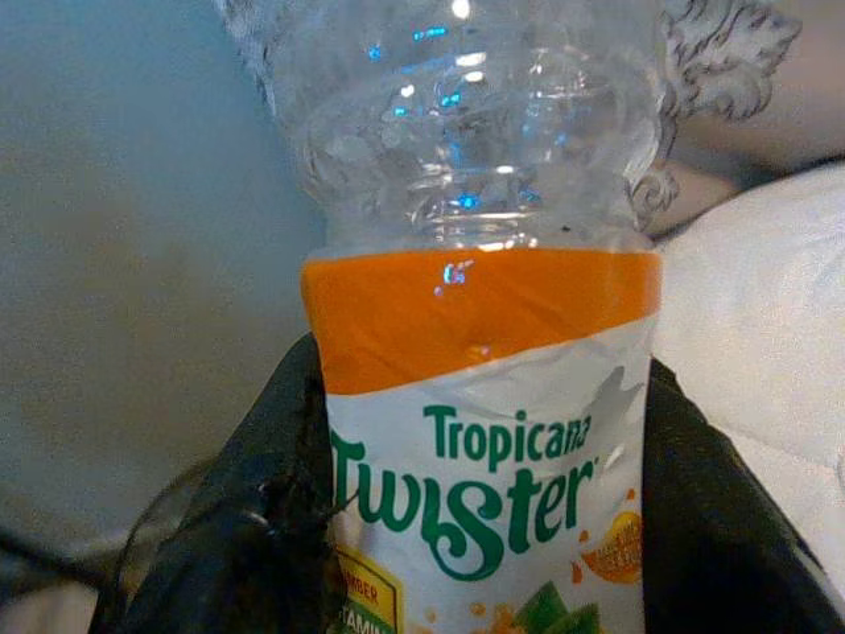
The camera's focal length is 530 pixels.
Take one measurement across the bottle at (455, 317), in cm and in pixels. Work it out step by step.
True size ≈ 4.3 cm
Opposite edges: (309, 317), (654, 317)
Size in the image = 654 − 309 = 345 px
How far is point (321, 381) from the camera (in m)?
0.067
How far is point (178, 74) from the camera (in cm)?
39.8
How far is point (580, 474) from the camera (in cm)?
6.1
